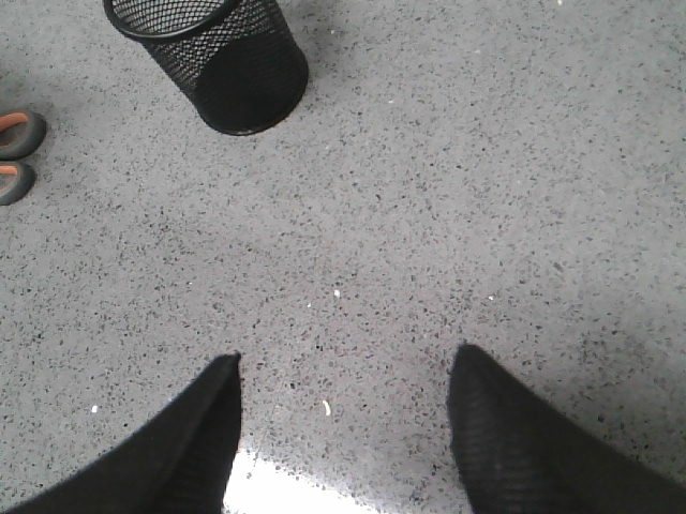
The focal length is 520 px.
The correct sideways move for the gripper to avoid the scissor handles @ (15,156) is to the right.
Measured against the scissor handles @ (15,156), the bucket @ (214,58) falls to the right in the image.
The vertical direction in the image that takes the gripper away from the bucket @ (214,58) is down.
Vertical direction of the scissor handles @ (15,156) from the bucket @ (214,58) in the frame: down
